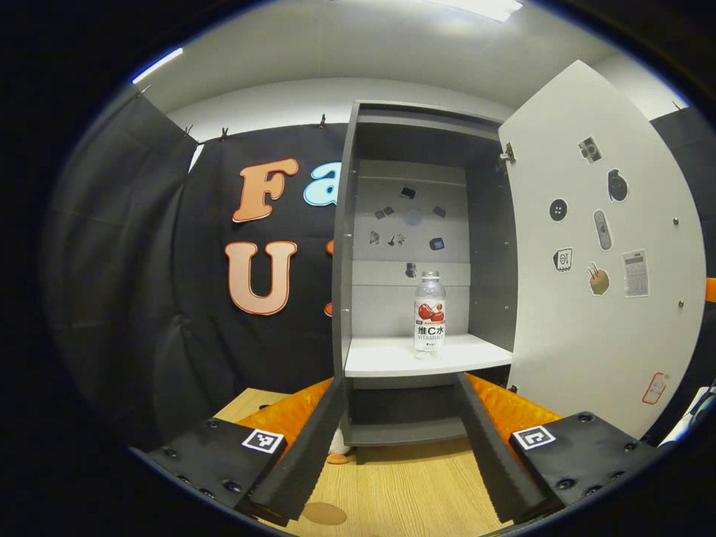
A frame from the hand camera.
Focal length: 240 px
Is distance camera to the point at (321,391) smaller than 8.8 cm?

no

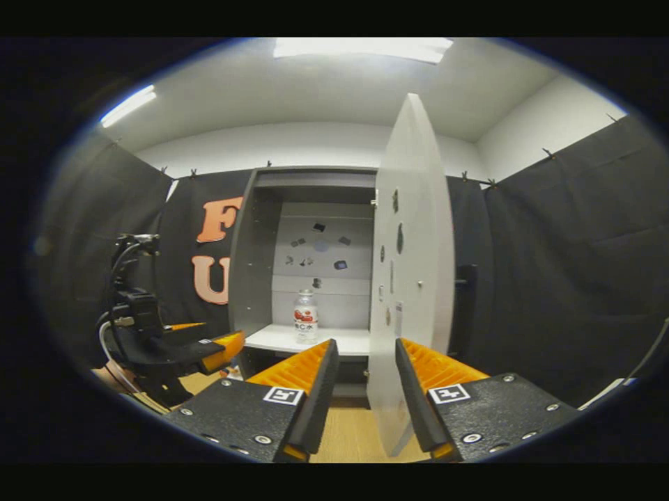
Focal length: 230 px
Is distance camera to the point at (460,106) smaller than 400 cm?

yes

